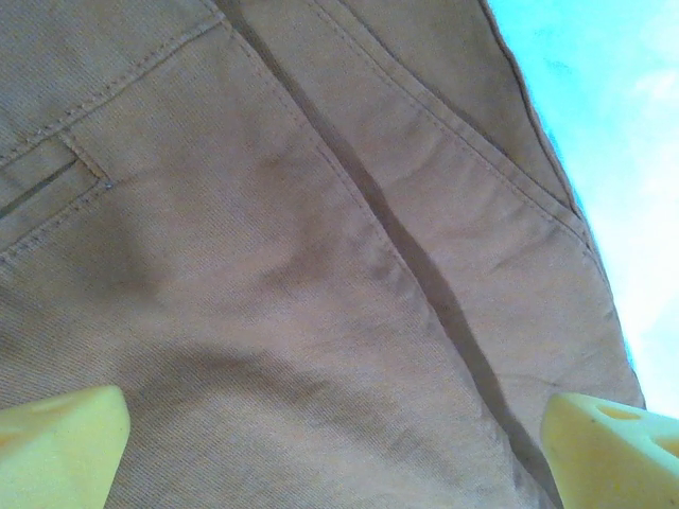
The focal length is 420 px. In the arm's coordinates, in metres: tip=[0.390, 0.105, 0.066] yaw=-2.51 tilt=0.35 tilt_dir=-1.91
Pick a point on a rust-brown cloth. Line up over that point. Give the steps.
Rust-brown cloth: pixel (317, 266)
Going straight down, the gripper lands at: (293, 323)
Offset right in the picture ≈ 0.009 m
Offset up in the picture ≈ 0.019 m
Picture right, in the arm's axes = (cos(yaw), sin(yaw)) = (cos(-2.51), sin(-2.51)) = (-0.807, -0.590)
Picture up, in the arm's axes = (-sin(yaw), cos(yaw)) = (0.590, -0.807)
Move = offset right × picture right + offset up × picture up = 0.009 × (-0.807, -0.590) + 0.019 × (0.590, -0.807) = (0.004, -0.021) m
Goal = tip + move = (0.390, 0.105) + (0.004, -0.021) = (0.394, 0.084) m
Length of the move = √(0.004² + (-0.021)²) = 0.021 m
Lined up before moving (within 0.02 m)? 0.021 ≥ 0.02, so no
